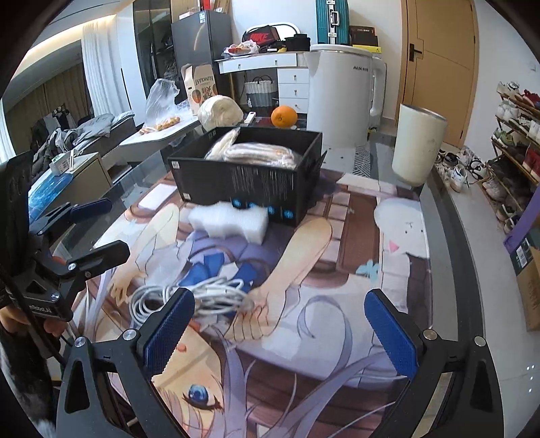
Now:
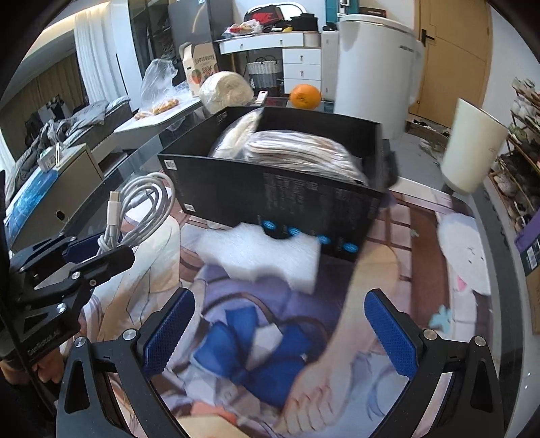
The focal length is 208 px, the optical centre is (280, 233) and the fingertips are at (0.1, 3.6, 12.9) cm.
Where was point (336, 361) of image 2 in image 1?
[274, 288]
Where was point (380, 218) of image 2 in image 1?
[322, 201]
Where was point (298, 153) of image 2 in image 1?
[256, 156]
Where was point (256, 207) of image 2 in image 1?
[228, 191]
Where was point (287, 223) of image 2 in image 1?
[248, 200]
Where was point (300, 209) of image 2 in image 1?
[253, 189]
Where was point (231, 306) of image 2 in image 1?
[208, 253]
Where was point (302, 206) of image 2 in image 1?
[253, 187]
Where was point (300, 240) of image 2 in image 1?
[254, 210]
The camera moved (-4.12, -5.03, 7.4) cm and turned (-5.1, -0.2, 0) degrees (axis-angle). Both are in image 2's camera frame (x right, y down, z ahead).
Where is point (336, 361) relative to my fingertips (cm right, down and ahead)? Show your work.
In image 1: (274, 288)
Lens distortion: too large to triangulate
Depth ~ 11.3 cm
Right of the camera ~ 3.7 cm
Down from the camera ~ 8.3 cm
From the fingertips = (right, down, depth) - fingertips = (3.7, 8.3, 11.3) - (0.1, 3.6, 12.9) = (3.6, 4.7, -1.6) cm
Between the fingers? no
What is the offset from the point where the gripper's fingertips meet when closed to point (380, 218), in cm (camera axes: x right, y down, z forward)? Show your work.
In image 1: (322, 201)
Lens distortion: too large to triangulate
Depth ~ 18.5 cm
Right of the camera ~ 9.7 cm
Down from the camera ~ -1.5 cm
From the fingertips = (right, down, depth) - fingertips = (9.7, -1.5, 18.5) - (0.1, 3.6, 12.9) = (9.6, -5.1, 5.6) cm
Between the fingers? no
